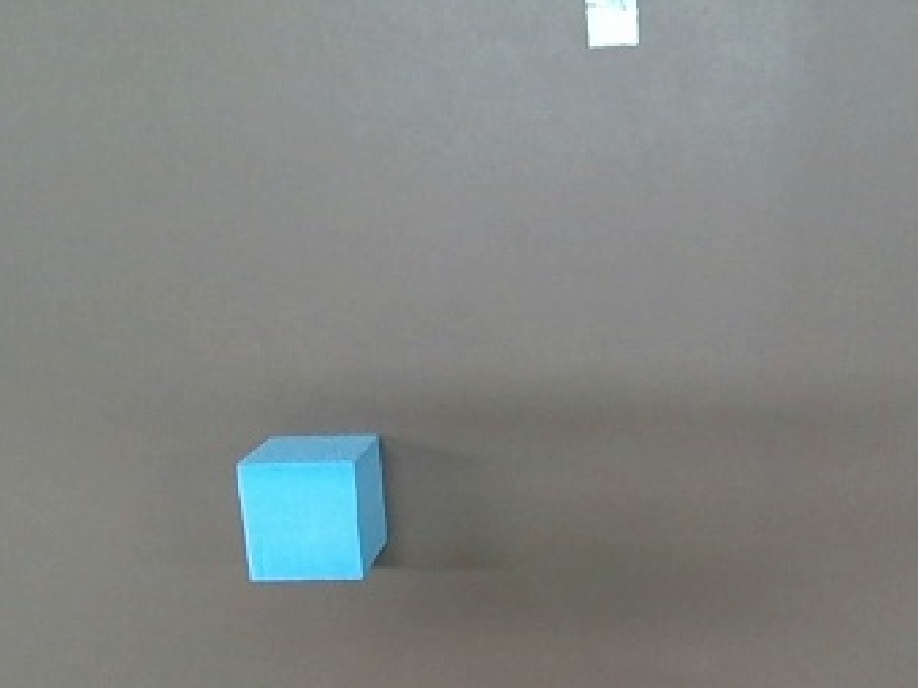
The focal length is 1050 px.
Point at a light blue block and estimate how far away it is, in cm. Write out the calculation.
Pixel: (310, 516)
Opposite edges: (310, 436), (315, 582)
Size in pixels = sqrt((315 - 310)^2 + (582 - 436)^2) = 146 px
True size ≈ 7.8 cm
Depth = focal length * true size / size in pixels = 1050 * 7.8 / 146 = 56.1 cm
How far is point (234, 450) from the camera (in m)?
0.58
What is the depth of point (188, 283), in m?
0.55
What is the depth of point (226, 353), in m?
0.56
